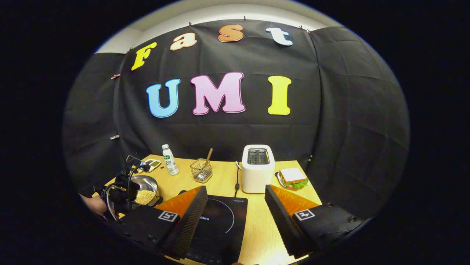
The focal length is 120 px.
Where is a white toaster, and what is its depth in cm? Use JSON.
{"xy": [258, 157], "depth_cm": 46.2}
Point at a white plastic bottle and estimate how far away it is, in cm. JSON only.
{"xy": [172, 168], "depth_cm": 57.1}
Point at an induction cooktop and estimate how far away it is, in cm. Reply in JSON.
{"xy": [216, 223], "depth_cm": 25.7}
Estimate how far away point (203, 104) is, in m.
0.768
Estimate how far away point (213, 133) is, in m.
0.830
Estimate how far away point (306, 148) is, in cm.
83.2
